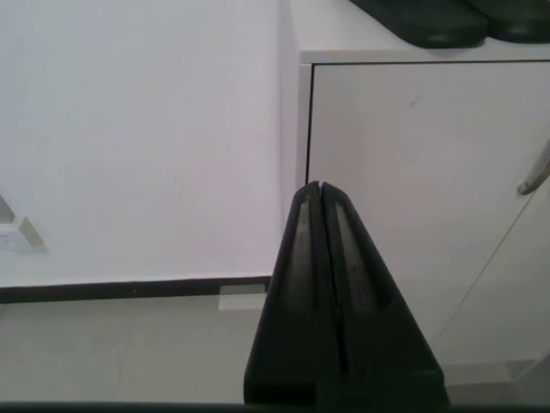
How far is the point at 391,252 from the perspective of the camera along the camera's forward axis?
1.394ft

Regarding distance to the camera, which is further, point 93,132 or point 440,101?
point 93,132

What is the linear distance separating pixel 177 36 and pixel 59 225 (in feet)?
1.478

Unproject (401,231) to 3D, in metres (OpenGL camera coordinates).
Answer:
(0.136, -0.026, -0.399)

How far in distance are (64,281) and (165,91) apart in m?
0.553

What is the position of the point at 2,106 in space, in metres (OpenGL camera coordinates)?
(-0.404, 0.149, -0.566)

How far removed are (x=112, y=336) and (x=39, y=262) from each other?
22.5 centimetres

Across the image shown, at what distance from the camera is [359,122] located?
29.6 centimetres

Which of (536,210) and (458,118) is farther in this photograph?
(536,210)

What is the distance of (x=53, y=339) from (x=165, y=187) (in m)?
0.474

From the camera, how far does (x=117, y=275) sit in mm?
856

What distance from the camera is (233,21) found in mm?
496

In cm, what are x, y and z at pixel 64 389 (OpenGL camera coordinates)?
(-43.7, -37.9, -77.9)

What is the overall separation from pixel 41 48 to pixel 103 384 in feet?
2.120

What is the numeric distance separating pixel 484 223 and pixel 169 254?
24.45 inches

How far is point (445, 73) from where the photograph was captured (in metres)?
0.272

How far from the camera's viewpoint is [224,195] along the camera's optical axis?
699 mm

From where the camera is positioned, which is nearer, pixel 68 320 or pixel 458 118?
pixel 458 118

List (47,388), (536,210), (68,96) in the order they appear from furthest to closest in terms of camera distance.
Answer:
(47,388), (68,96), (536,210)

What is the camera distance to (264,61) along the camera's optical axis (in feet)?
1.734

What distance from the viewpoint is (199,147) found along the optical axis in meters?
0.626

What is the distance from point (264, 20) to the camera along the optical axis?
0.494m

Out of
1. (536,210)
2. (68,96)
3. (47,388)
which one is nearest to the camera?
(536,210)
